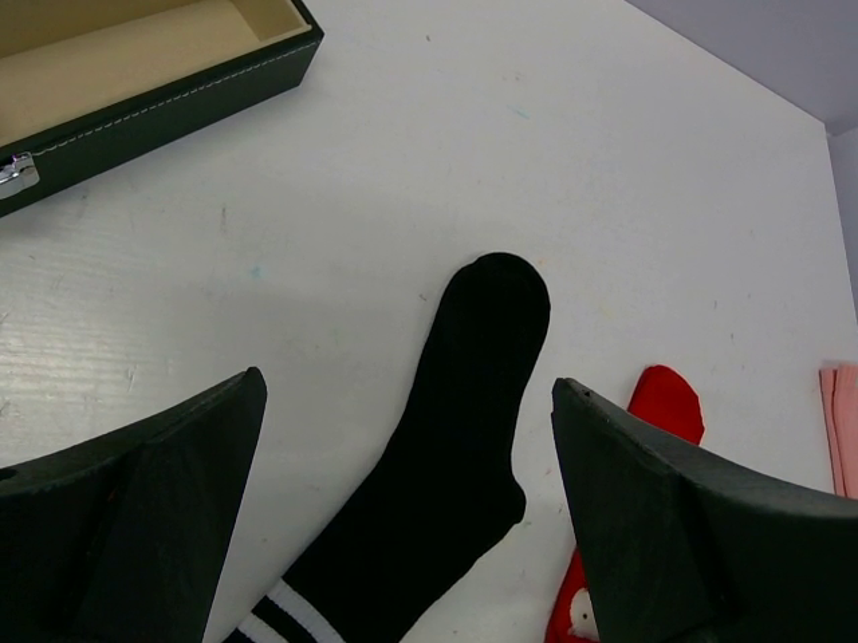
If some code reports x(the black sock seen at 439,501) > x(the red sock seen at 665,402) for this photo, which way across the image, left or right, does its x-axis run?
left
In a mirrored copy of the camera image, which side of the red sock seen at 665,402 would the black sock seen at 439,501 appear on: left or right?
right
